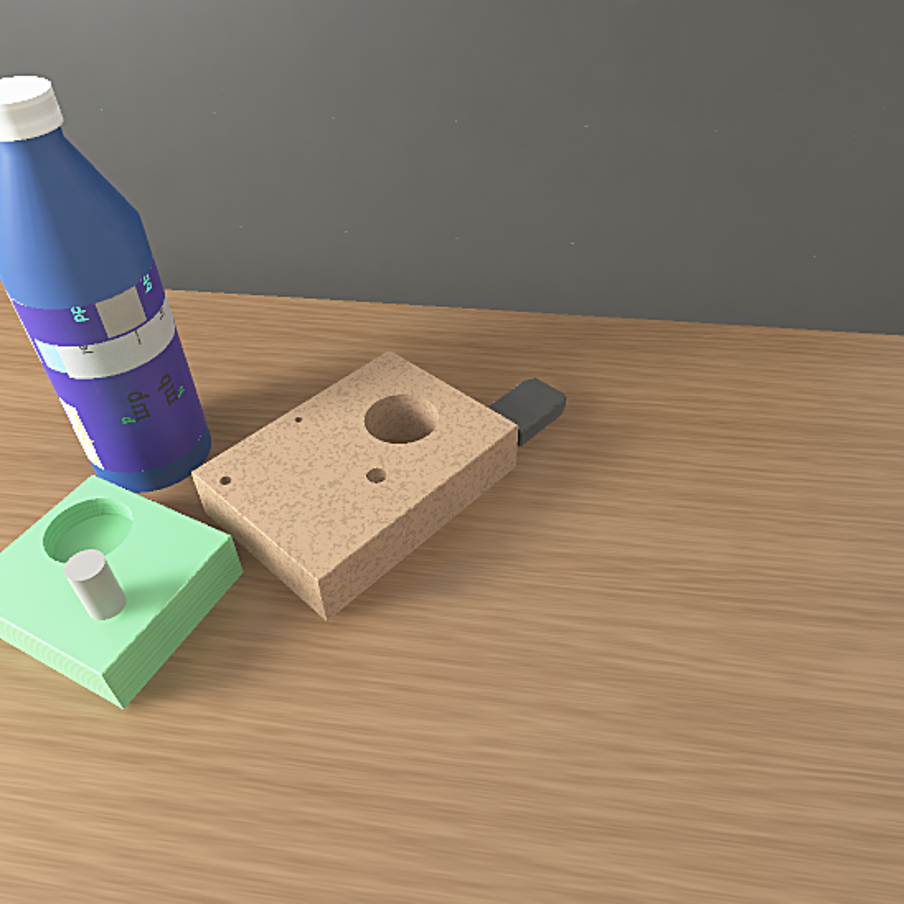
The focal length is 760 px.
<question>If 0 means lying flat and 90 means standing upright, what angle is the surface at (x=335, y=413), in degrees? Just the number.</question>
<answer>0</answer>
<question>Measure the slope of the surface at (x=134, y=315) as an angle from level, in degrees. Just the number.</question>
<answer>90</answer>
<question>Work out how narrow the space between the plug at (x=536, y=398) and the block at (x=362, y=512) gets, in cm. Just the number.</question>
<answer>0.4</answer>
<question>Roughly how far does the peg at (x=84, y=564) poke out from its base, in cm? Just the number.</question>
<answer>2.7</answer>
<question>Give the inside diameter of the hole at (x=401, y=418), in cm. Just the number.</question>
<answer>3.8</answer>
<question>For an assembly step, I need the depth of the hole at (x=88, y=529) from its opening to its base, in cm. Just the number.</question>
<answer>1.2</answer>
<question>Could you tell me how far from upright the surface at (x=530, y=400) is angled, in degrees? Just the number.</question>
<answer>90</answer>
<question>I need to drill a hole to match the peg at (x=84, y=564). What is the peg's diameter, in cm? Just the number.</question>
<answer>1.5</answer>
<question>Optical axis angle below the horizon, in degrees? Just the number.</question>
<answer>44</answer>
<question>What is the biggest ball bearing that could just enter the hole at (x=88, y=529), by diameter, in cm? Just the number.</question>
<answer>3.9</answer>
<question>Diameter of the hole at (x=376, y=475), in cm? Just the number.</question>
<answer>1.0</answer>
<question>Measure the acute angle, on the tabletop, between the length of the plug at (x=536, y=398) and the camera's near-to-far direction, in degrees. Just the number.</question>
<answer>44</answer>
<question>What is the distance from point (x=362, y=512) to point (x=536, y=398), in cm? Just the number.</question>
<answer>13.5</answer>
